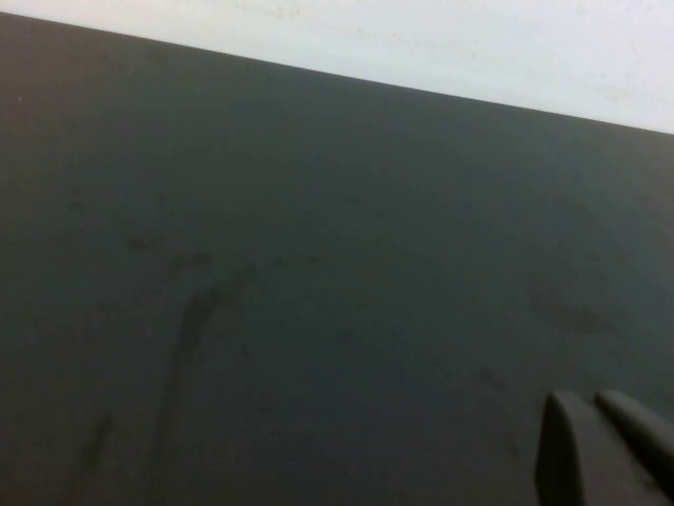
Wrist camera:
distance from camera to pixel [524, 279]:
41.3 centimetres
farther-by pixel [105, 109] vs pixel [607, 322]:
7.0 centimetres
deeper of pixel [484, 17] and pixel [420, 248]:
pixel [484, 17]
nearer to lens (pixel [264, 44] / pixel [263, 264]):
pixel [263, 264]
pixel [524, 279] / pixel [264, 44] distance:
34.3 centimetres
